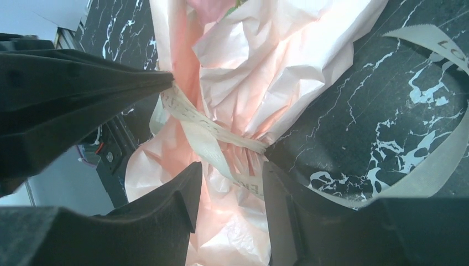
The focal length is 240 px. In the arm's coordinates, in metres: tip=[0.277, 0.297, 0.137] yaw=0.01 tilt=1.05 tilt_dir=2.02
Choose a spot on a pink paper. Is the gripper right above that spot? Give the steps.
Pink paper: at (253, 68)
Going straight down, the gripper lands at: (301, 156)
Gap right in the image ≈ -0.008 m
Gap up in the image ≈ 0.072 m
Image right, in the arm's axes = (cos(yaw), sin(yaw)) = (cos(0.01), sin(0.01)) = (1.000, 0.010)
Image up, in the arm's axes = (-sin(yaw), cos(yaw)) = (-0.010, 1.000)
Move = gap right * image right + gap up * image up = -0.008 * (1.000, 0.010) + 0.072 * (-0.010, 1.000) = (-0.009, 0.072) m
Target = tip + move = (0.277, 0.297) + (-0.009, 0.072) = (0.268, 0.369) m
Length of the move = sqrt((-0.009)^2 + 0.072^2) = 0.073 m
Lined up (within 0.02 m)? 0.073 >= 0.02, so no
